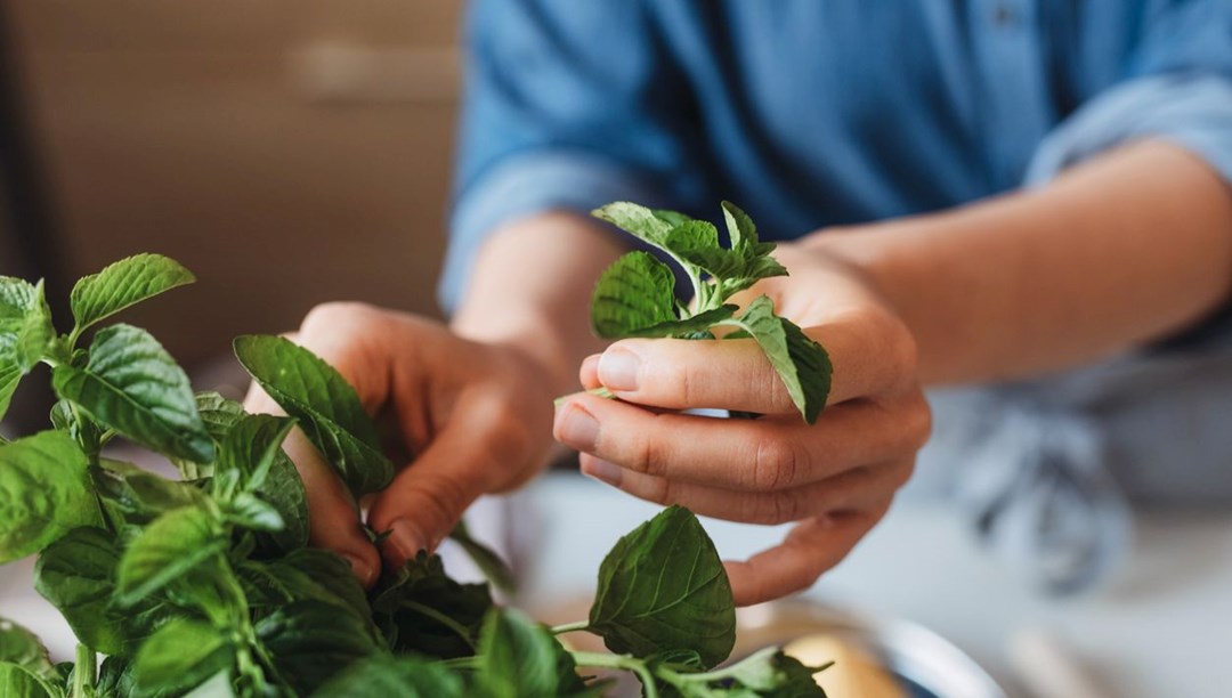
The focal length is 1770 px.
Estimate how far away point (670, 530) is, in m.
0.474
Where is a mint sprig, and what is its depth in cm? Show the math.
Location: (713, 287)
Edge pixels: (593, 213), (829, 371)
Size in pixels = sqrt((829 - 593)**2 + (371 - 213)**2) = 284 px
True size ~ 7.5 cm
Distance from the camera = focal length * true size / size in pixels = 1770 * 7.5 / 284 = 46.7 cm
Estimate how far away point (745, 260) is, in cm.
46.9
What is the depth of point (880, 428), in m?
0.553
